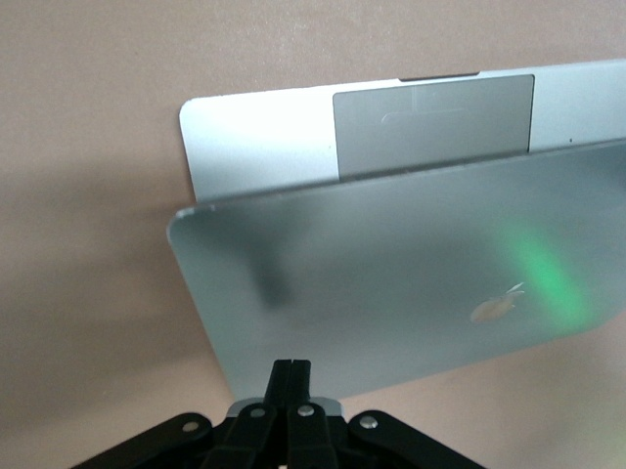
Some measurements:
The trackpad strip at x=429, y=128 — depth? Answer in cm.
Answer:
23.2 centimeters
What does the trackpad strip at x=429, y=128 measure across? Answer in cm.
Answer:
4.8 centimeters
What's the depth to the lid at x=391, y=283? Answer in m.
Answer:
0.252 meters
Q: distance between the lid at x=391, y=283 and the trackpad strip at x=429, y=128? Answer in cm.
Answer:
10.2 centimeters
